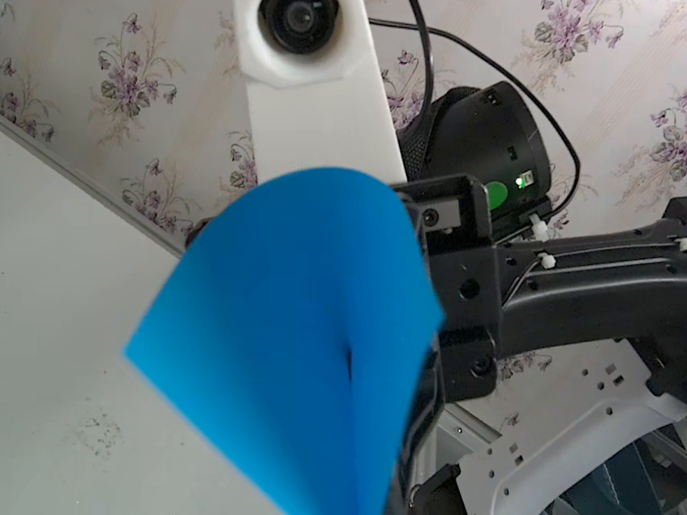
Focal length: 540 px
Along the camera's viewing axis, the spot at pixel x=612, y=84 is 0.69 m out.
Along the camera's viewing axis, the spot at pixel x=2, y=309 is 0.54 m out.
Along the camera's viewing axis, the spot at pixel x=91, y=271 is 0.64 m out.
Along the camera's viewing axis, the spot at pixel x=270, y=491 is 0.07 m out.
